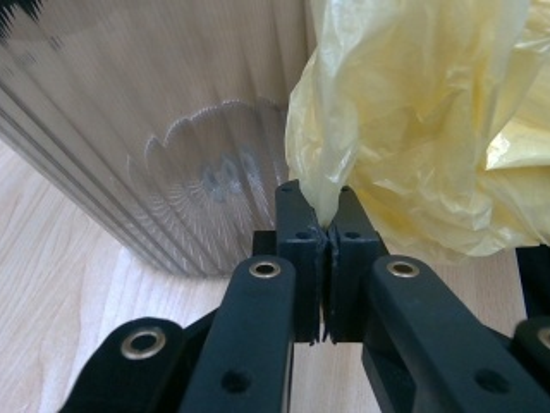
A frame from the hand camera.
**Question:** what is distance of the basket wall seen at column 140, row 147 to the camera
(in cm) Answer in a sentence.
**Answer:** Looking through the camera, the basket wall seen at column 140, row 147 is about 14.4 cm away.

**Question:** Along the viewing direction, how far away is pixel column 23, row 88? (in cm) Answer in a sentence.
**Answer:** The distance between the lens and pixel column 23, row 88 is 12.3 cm.

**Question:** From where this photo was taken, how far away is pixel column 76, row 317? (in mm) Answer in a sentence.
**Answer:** From the lens, pixel column 76, row 317 is about 224 mm away.

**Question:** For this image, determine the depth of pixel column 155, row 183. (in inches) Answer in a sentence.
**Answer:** The camera is separated from pixel column 155, row 183 by 6.2 in.

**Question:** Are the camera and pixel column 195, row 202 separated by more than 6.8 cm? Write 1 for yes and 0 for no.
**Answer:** 1

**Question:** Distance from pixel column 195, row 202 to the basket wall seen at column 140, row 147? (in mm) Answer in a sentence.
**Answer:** Pixel column 195, row 202 lies at a distance from the basket wall seen at column 140, row 147 of about 36 mm.

